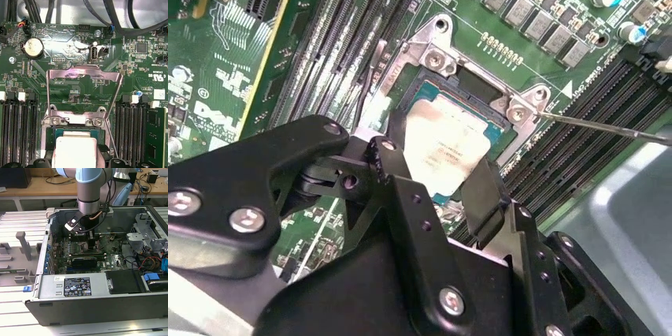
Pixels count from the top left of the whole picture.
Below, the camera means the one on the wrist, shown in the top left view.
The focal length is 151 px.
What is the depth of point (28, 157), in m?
0.165
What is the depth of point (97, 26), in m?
0.173
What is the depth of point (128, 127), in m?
0.167
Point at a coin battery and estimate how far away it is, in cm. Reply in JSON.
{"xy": [33, 47], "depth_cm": 16.4}
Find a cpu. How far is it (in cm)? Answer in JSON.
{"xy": [73, 157], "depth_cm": 15.3}
